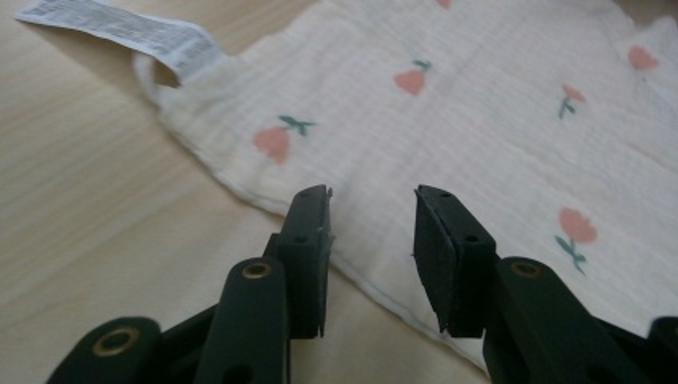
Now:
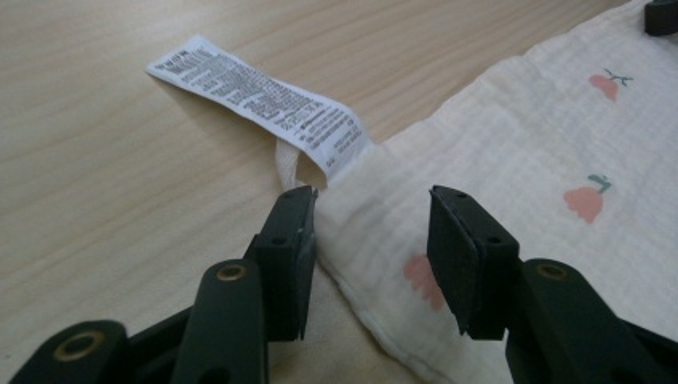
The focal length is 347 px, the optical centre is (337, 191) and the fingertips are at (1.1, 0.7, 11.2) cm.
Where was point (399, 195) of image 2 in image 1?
[251, 90]
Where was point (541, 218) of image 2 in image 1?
[376, 96]
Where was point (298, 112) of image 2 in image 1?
[152, 32]
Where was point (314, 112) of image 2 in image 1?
[166, 31]
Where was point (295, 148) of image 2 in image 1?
[146, 55]
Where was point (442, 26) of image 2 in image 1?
out of view
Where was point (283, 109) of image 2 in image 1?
[139, 30]
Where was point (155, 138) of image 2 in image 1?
[28, 68]
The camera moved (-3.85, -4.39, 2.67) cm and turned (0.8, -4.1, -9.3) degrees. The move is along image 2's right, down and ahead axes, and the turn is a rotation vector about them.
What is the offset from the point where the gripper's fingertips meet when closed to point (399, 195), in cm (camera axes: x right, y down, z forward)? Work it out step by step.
Match in image 1: (251, 90)
Lens distortion: small
Corrected for the turn = (251, 90) rotated by (-0.8, 4.1, 9.3) degrees = (294, 86)
Shift in y = 86 - 195 = -109 px
Pixels from centre = 86 - 191 = -105 px
Depth = (focal length * move down - pixels from centre * move ahead) / shift = (347 * (-4.39) - (-105) * 2.67) / (-109) = (-1523.33 - (-280.35)) / (-109) = -1242.98 / (-109) = 11.4 cm
Right of the camera = (x - centre x) * depth / focal length = (399 - 337) * 11.4 / 347 = 2.0 cm
Down from the camera = (y - centre y) * depth / focal length = (195 - 191) * 11.4 / 347 = 0.1 cm
From the fingertips = (right, down, depth) - fingertips = (2.0, 0.1, 11.4) - (1.1, 0.7, 11.2) = (0.9, -0.6, 0.2) cm
Between the fingers? yes
